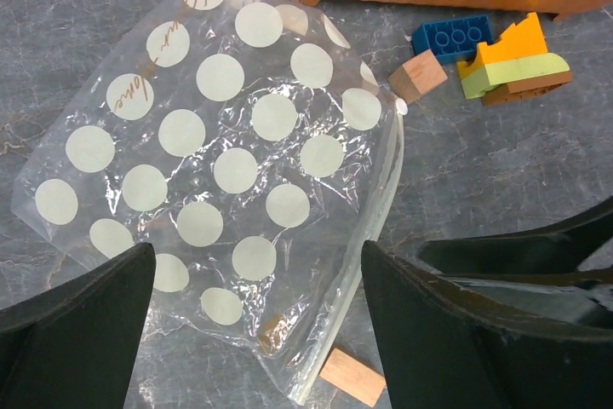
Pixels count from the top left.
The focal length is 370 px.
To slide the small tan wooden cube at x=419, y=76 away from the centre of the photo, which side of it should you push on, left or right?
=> left
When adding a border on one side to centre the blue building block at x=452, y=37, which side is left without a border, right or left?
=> left
